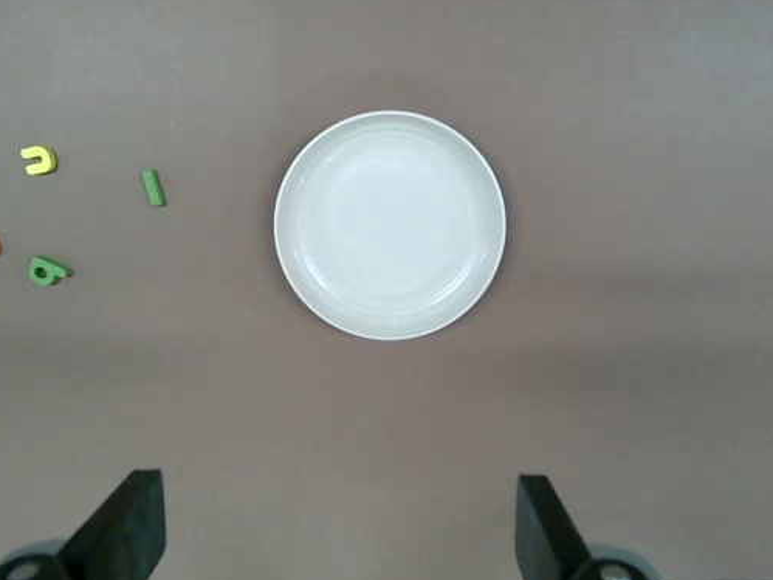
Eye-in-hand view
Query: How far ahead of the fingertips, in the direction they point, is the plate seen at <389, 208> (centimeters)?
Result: 37.8 centimeters ahead.
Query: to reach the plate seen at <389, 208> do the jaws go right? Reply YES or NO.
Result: YES
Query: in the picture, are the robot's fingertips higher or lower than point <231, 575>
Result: The robot's fingertips are higher in the picture.
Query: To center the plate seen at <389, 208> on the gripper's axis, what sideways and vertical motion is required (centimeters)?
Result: You'd move 1.8 centimeters right and 7.0 centimeters up.
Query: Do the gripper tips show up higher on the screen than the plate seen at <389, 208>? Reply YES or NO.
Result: NO.
